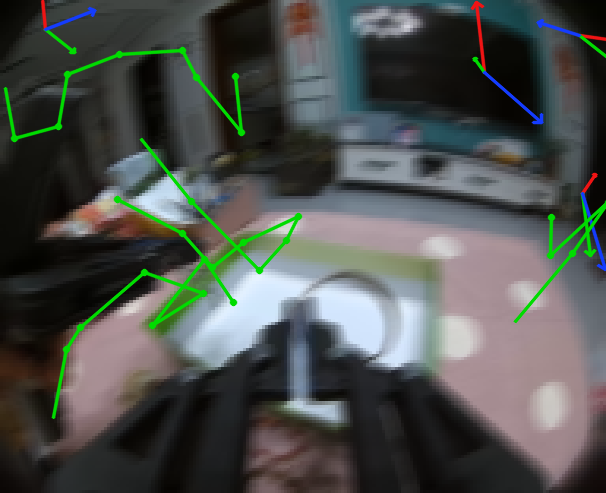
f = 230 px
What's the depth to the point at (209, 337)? Roughly 270 millimeters from the viewpoint.
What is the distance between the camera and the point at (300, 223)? Approximately 493 millimeters.
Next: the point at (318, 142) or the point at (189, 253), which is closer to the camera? Pretty sure it's the point at (189, 253).
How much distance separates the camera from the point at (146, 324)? Maybe 199 millimeters.
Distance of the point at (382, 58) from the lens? I'd estimate 1304 millimeters.
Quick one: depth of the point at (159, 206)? Close to 377 millimeters.
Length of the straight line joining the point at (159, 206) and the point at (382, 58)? It's about 1918 millimeters.
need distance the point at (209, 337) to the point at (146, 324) That's roughly 91 millimeters.
